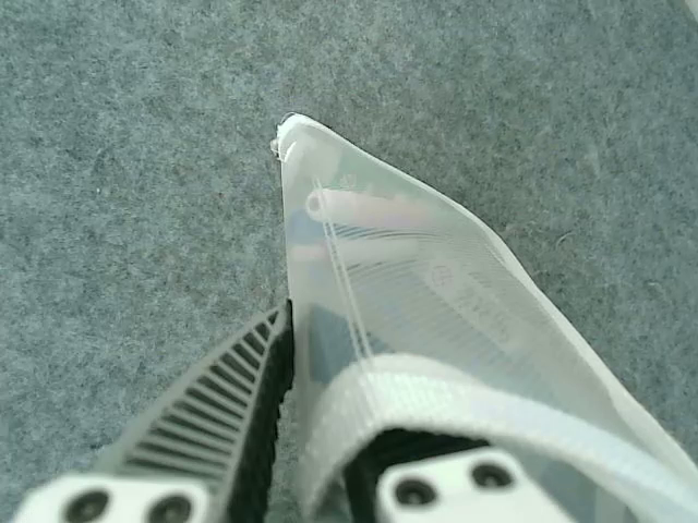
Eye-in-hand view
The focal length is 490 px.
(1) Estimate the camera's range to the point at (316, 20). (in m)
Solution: 0.242 m
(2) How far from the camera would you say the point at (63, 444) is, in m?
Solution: 0.237 m
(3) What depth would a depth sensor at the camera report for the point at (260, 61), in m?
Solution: 0.238 m
